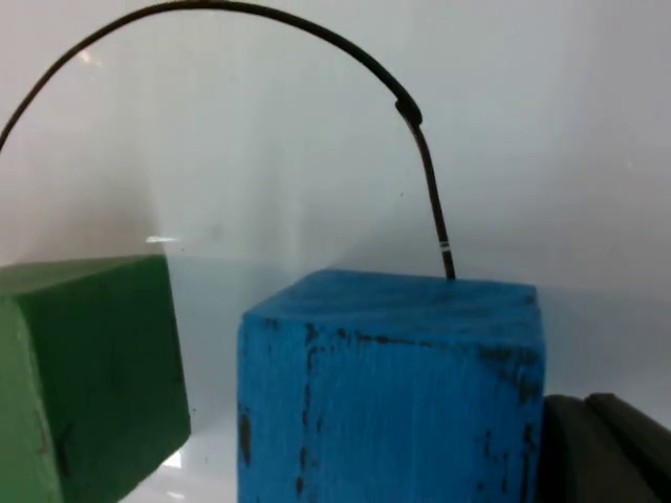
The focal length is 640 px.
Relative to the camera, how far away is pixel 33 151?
170 millimetres

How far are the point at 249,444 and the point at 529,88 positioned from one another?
91mm

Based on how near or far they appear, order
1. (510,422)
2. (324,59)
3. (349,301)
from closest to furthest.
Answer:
(510,422) → (349,301) → (324,59)

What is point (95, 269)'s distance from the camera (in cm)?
14.1

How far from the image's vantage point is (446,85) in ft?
0.454

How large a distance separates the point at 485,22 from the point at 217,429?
116 millimetres

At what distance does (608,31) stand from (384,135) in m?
0.049

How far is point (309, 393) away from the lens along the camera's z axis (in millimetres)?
104

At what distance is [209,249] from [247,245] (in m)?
0.011

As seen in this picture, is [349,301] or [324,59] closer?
[349,301]

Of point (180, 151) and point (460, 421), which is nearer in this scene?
point (460, 421)

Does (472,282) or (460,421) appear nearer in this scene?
(460,421)

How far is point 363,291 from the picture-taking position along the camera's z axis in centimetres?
13.0

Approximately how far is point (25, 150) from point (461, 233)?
11.6 centimetres

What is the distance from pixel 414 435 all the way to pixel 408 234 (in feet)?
0.187

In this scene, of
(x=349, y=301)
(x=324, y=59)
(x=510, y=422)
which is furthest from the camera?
(x=324, y=59)

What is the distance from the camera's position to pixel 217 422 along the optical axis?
166mm

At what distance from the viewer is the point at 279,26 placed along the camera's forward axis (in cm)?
14.6

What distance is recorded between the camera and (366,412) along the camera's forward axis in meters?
0.101

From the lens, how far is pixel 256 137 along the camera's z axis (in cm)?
15.2

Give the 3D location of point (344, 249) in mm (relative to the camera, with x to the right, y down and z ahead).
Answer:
(2, -5, 150)

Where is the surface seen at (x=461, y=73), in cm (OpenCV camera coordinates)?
(2.7, -4.2, 13.7)

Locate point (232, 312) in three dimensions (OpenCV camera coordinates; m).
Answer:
(-0.026, 0.011, 0.160)
